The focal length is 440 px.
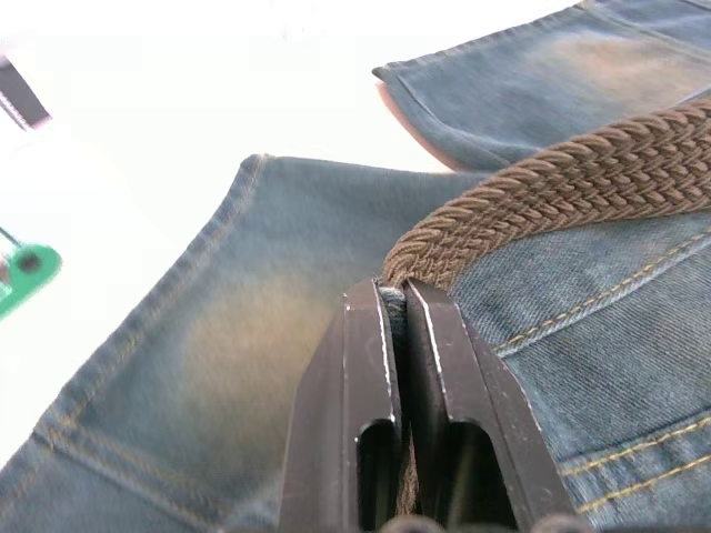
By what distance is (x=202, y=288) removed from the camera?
0.732 feet

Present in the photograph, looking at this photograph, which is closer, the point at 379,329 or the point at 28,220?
the point at 379,329

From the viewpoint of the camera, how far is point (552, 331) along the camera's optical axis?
0.404ft

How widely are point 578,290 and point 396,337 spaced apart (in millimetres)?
75

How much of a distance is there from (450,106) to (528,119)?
49 mm

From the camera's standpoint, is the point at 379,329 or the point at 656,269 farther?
the point at 656,269

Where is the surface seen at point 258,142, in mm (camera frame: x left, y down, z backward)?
(65, -82, -298)

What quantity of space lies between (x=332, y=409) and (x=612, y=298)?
10.4cm

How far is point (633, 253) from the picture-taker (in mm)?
134

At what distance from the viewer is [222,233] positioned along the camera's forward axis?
24.5 cm

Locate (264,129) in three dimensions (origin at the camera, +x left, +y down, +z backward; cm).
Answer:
(6.2, -9.4, -30.6)

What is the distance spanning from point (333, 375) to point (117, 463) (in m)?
0.151

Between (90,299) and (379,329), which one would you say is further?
(90,299)

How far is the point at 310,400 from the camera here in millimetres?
62

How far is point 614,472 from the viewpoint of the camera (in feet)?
0.341

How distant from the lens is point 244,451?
0.166 meters

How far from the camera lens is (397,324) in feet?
0.265

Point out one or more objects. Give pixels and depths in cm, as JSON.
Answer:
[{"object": "belt", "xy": [557, 184], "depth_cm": 12.3}]
